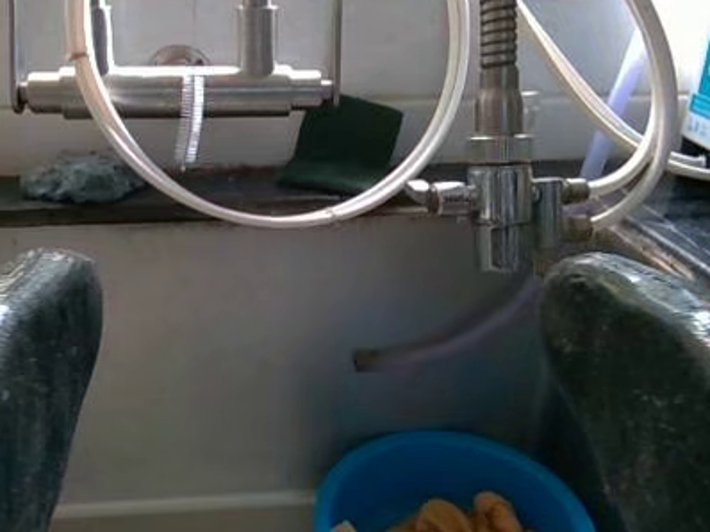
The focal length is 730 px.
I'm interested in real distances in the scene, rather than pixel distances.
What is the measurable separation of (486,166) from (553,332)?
180mm

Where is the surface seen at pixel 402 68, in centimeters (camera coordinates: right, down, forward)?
(3.0, -12.8, 45.8)

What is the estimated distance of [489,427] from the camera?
52.8 cm

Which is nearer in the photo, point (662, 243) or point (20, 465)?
point (20, 465)

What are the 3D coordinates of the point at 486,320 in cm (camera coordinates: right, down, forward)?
(8.6, 3.6, 48.6)

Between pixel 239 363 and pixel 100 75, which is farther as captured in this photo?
pixel 239 363

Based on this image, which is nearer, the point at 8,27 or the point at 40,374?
the point at 40,374

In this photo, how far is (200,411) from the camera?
1.581 feet

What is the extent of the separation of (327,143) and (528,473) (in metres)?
0.25

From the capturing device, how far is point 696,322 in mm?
75

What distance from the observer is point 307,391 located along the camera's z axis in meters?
0.49

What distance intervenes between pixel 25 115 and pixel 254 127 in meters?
0.15

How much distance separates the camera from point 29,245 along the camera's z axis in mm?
407

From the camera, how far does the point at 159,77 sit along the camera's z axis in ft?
1.29

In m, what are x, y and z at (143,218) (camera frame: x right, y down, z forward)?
(-0.125, -0.028, 0.409)

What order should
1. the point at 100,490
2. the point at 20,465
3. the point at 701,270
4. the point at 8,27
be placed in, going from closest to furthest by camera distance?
the point at 20,465 → the point at 701,270 → the point at 8,27 → the point at 100,490

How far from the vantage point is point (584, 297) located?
94 millimetres

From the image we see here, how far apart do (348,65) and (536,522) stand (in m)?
0.32

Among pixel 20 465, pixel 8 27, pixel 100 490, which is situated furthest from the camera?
pixel 100 490

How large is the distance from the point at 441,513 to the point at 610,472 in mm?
422

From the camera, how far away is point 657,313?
79 millimetres

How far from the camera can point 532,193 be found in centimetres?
28.1

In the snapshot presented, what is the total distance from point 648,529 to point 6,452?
6.7 cm
